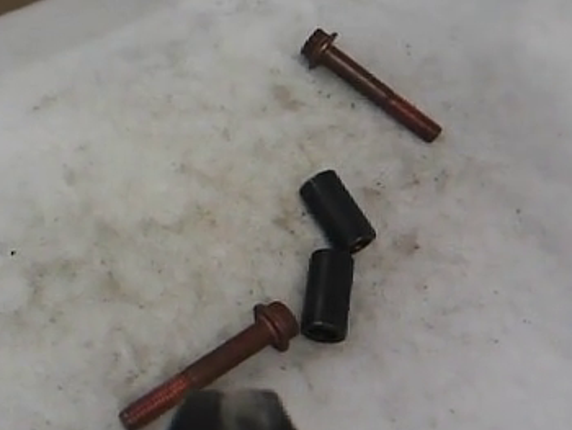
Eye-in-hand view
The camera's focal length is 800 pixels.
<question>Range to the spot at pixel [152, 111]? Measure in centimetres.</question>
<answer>34.7 cm</answer>
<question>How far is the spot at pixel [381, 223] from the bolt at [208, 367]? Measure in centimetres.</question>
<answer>10.6 cm</answer>
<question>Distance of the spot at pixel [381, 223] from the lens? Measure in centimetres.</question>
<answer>35.3 cm</answer>
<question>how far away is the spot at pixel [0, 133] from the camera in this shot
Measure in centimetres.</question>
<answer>32.2 cm</answer>
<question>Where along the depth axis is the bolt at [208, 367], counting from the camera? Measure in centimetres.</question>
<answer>29.3 cm</answer>
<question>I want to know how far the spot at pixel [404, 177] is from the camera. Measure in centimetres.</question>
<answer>36.8 cm</answer>
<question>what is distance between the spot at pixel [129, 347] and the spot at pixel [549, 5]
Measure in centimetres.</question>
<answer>29.4 cm</answer>
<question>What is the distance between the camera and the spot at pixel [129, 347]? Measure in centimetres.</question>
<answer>29.7 cm</answer>
